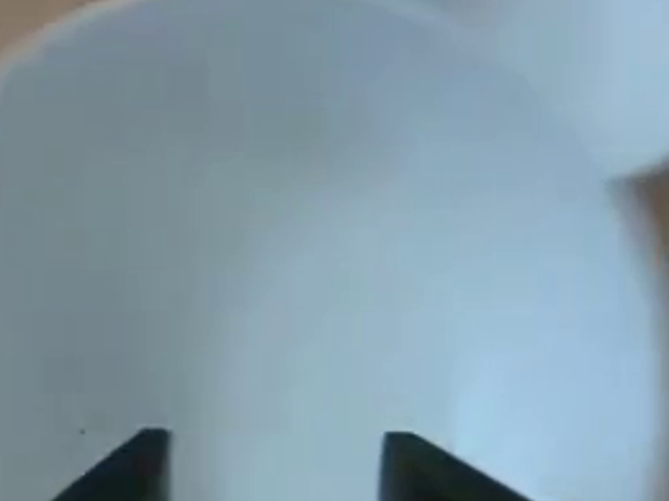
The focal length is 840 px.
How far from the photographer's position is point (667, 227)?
343 mm

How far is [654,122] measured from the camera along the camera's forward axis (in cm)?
29.5

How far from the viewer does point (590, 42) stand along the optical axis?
321 mm

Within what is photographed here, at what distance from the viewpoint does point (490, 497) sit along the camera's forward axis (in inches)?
3.35

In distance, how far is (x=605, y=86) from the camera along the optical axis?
1.031ft

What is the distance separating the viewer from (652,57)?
312 mm

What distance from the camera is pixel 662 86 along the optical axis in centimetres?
30.4

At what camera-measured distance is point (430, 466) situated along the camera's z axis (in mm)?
94

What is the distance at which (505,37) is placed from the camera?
1.040 ft
